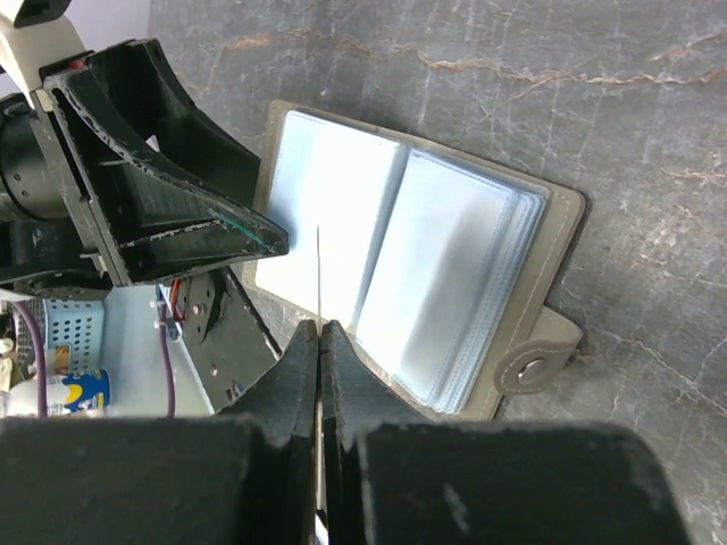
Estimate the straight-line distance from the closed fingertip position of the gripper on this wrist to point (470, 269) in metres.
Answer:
0.07

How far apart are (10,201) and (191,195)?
9.7 centimetres

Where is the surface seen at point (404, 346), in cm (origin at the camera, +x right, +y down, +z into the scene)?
(1.8, 3.2, 21.6)

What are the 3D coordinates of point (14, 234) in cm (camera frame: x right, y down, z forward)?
(-26.4, -2.9, 35.0)

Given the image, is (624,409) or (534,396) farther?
(534,396)

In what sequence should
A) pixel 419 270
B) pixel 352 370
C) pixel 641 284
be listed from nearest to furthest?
pixel 352 370 < pixel 641 284 < pixel 419 270

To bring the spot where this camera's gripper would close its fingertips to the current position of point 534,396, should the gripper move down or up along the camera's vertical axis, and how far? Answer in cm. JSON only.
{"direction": "down", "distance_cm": 2.9}

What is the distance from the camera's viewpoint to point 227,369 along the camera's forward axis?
387 mm

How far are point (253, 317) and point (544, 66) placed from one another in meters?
0.26

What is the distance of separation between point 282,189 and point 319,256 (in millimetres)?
39

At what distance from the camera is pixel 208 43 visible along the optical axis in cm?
39.9

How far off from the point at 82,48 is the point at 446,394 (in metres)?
0.23

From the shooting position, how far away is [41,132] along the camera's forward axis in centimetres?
20.1

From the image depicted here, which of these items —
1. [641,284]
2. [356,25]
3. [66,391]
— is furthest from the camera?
[66,391]

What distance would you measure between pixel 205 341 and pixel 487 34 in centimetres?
32.7

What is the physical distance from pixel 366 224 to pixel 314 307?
0.06 meters

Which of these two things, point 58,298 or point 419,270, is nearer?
point 419,270

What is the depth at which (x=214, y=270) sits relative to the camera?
1.301 ft

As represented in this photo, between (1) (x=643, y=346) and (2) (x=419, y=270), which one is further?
(2) (x=419, y=270)

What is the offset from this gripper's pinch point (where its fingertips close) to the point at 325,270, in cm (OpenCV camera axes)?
(-0.6, -1.8, 9.9)

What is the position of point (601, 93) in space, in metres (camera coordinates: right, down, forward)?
(0.076, -0.057, 0.163)

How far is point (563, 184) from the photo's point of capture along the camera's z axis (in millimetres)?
174

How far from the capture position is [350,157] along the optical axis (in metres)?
0.23

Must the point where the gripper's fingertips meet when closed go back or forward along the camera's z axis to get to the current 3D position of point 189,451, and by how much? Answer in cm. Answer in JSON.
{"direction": "back", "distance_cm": 11.7}

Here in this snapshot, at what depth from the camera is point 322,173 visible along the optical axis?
9.17 inches

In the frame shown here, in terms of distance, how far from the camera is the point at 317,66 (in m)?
0.28

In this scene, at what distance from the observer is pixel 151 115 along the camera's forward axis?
0.26 meters
